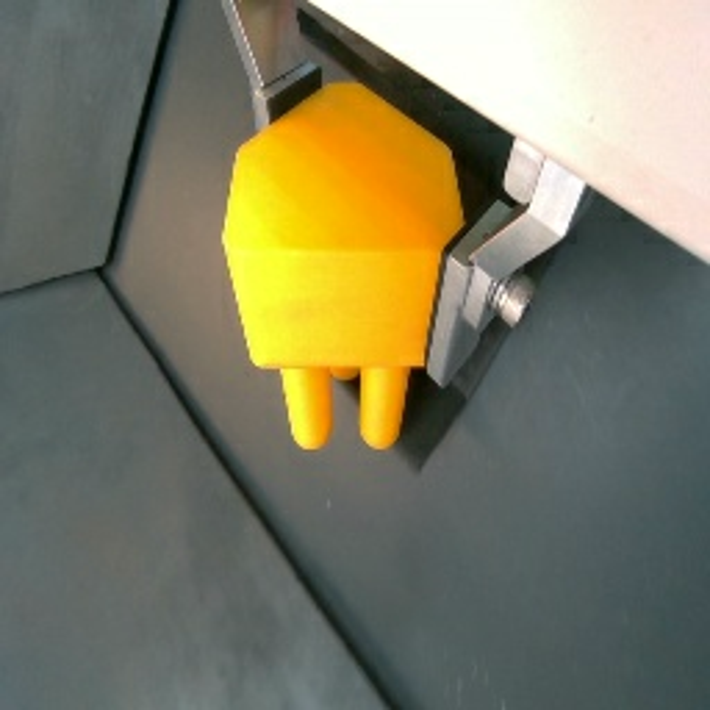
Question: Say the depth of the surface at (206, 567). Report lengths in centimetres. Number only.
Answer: 29

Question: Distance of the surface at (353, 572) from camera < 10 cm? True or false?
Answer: False

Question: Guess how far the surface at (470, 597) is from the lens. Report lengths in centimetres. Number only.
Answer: 24

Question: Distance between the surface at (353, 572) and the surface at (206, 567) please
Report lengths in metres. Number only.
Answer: 0.10

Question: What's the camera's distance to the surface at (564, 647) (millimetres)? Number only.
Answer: 218

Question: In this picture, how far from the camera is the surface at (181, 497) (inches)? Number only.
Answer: 12

